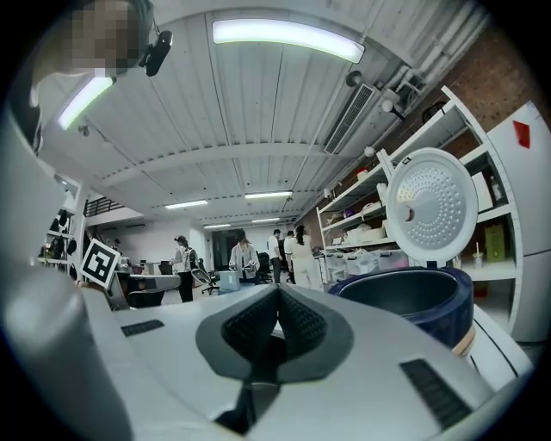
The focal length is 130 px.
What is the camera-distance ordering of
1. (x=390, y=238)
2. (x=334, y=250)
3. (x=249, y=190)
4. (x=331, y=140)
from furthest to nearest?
(x=249, y=190) > (x=334, y=250) > (x=331, y=140) > (x=390, y=238)

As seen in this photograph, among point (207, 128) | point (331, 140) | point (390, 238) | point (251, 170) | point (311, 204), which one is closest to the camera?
point (390, 238)

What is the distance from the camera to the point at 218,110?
1.305m

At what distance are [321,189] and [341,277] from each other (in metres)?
2.911

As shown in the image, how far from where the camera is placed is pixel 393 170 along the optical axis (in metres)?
1.080

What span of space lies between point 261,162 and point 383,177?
217.2 cm

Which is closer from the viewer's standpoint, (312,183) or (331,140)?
(331,140)

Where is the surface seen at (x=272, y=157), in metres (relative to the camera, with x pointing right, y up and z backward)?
(-0.128, 1.261, -2.404)

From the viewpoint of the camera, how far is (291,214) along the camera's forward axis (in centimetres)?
546.5

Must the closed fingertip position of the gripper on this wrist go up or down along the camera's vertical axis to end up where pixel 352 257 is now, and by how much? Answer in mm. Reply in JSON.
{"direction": "down", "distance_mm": 429}

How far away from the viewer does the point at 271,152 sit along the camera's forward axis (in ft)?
6.683

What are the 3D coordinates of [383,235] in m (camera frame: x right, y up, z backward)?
(1.383, -0.190, -1.446)

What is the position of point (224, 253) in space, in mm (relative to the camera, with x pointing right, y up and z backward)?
(-2279, -1353, -5102)

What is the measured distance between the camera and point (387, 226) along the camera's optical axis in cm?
127.1

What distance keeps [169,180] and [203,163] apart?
1090mm

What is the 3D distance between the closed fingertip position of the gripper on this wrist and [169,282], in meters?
0.218

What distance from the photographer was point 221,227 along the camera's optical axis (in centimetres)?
517.1

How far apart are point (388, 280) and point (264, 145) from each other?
92.08 inches

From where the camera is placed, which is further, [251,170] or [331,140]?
[251,170]

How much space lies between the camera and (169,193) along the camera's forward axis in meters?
2.853

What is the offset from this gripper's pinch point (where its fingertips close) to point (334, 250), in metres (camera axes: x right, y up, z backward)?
(1.083, -0.510, -2.275)

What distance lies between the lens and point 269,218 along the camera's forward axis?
17.408 ft

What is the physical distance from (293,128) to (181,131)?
5.619ft

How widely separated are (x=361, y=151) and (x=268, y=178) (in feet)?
6.988

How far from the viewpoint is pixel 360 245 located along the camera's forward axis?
1.688 metres

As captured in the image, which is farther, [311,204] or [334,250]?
[311,204]

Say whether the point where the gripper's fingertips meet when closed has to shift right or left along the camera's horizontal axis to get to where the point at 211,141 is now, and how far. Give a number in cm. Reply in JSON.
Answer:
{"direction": "left", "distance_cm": 109.0}
